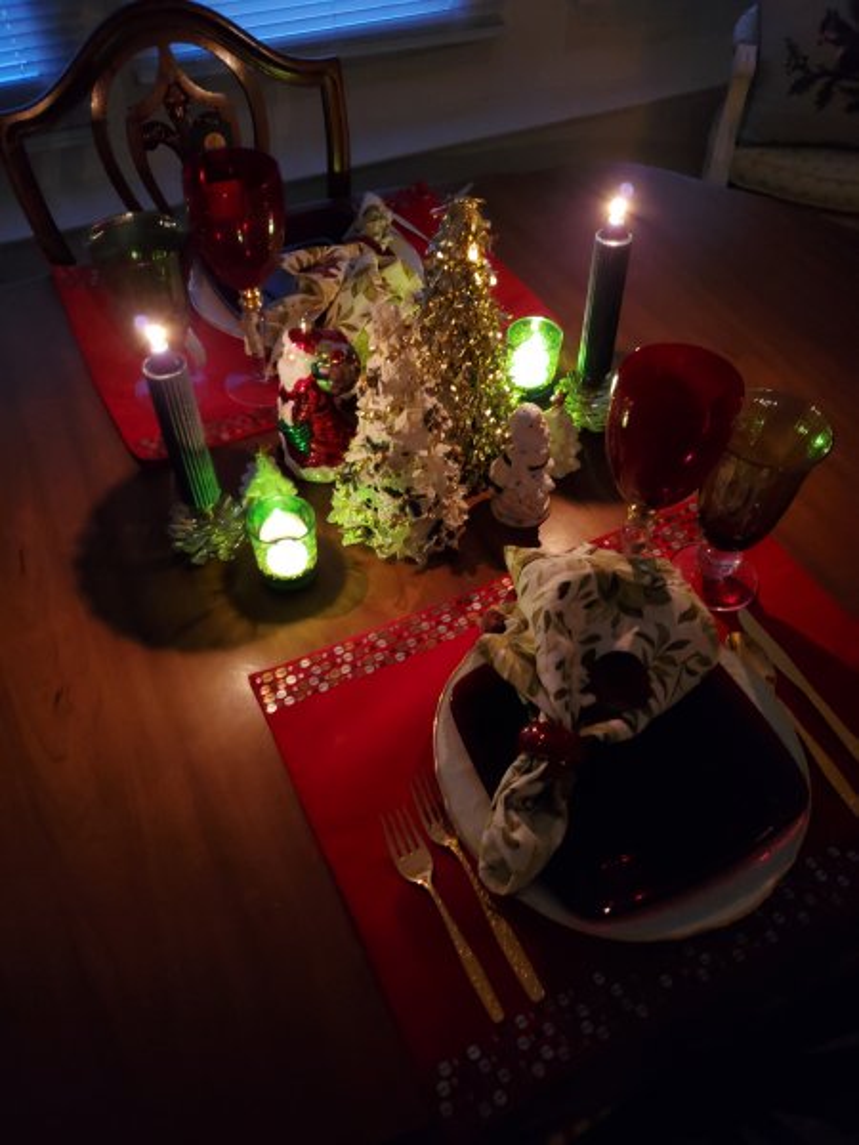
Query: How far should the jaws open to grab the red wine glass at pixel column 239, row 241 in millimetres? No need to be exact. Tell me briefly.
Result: Around 80 millimeters across.
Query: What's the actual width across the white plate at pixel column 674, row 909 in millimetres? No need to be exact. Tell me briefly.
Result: Around 236 millimeters across.
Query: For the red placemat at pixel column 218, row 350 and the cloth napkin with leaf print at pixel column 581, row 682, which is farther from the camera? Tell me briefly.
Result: It would be the red placemat.
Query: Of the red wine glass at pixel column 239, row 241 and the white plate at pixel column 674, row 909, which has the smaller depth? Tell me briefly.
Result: Pretty sure it's the white plate.
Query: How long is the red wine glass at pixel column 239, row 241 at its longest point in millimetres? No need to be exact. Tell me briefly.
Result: Approximately 236 millimeters.
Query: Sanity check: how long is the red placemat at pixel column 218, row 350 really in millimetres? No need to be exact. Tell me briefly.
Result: Maybe 430 millimeters.
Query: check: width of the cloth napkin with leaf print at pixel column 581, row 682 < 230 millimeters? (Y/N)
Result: Y
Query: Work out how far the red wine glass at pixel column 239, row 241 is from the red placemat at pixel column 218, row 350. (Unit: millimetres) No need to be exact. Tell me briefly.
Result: My estimate is 165 millimeters.
